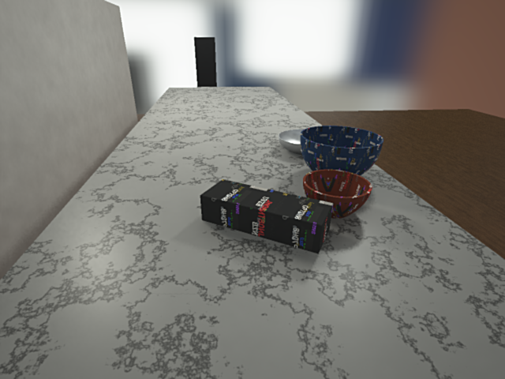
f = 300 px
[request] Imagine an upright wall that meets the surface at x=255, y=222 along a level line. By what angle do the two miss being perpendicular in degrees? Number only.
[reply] 90
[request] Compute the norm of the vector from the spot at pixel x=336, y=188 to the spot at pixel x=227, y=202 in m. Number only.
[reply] 0.197
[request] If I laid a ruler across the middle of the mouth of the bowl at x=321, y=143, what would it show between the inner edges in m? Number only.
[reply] 0.145
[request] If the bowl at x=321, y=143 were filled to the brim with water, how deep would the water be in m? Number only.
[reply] 0.073
